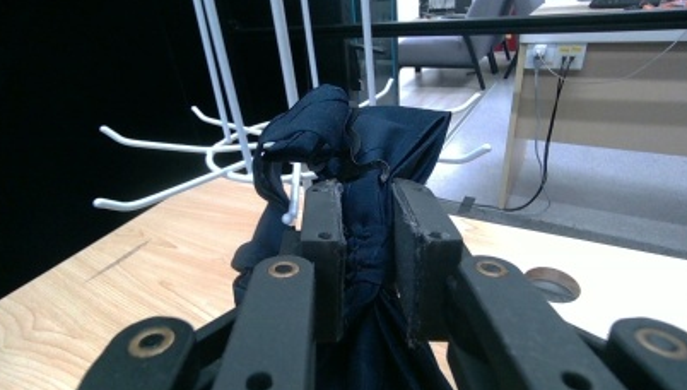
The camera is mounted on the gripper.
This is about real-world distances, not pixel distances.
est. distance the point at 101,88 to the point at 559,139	149.2 centimeters
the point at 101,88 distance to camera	105.9 centimeters
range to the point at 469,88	309.4 centimeters
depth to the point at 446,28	101.8 centimeters
